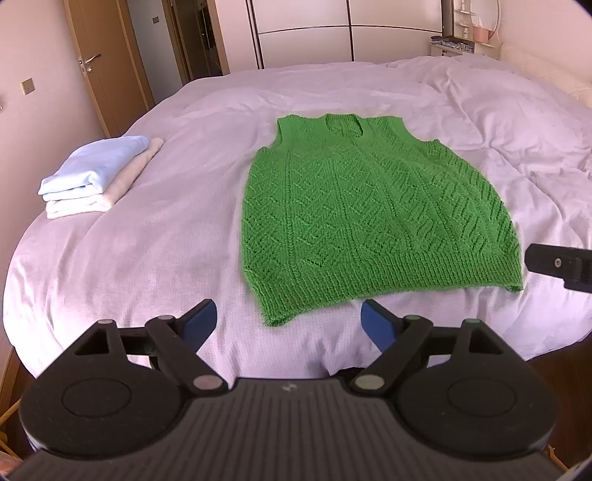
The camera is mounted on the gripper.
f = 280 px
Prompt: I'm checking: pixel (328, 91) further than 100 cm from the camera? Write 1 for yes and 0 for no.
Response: 0

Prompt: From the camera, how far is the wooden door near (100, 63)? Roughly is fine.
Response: 131 cm.

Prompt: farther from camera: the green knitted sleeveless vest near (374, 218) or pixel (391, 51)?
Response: Pixel (391, 51).

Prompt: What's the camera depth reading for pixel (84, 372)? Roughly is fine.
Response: 5 cm.

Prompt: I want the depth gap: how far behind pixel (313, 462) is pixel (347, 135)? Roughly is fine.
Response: 55 cm.

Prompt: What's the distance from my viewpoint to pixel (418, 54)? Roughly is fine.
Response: 177 cm.

